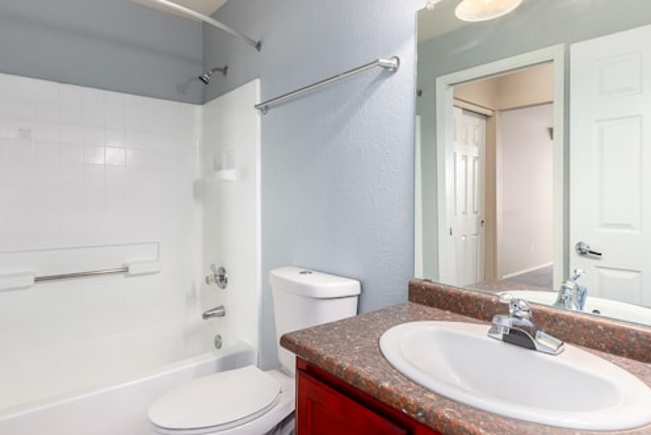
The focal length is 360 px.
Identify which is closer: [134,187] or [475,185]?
[475,185]

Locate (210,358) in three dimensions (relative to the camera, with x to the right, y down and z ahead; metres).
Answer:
(-0.59, 0.71, 1.87)

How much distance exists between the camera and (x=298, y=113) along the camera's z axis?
5.53ft

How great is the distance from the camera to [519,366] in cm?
85

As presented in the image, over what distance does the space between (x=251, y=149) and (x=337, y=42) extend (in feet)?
2.51

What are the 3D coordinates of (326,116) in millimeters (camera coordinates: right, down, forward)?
(-2, -437, 1547)

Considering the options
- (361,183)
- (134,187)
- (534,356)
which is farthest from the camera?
(134,187)

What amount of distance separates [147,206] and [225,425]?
1.62m

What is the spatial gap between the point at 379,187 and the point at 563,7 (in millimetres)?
711

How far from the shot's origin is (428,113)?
1221mm

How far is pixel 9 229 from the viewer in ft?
6.10

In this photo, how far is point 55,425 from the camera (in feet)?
4.69

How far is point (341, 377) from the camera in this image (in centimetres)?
75

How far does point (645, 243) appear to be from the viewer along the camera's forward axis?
86 cm

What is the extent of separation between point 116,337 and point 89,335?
147 mm

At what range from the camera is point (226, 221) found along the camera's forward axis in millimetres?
2251

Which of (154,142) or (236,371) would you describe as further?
(154,142)

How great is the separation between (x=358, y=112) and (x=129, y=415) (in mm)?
1656

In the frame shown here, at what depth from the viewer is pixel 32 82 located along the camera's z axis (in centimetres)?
189

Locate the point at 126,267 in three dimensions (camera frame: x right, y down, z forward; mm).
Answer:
(-1274, 315, 2250)

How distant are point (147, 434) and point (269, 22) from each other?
6.16 feet

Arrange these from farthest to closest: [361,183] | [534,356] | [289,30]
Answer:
[289,30], [361,183], [534,356]

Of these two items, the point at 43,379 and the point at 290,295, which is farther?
the point at 43,379
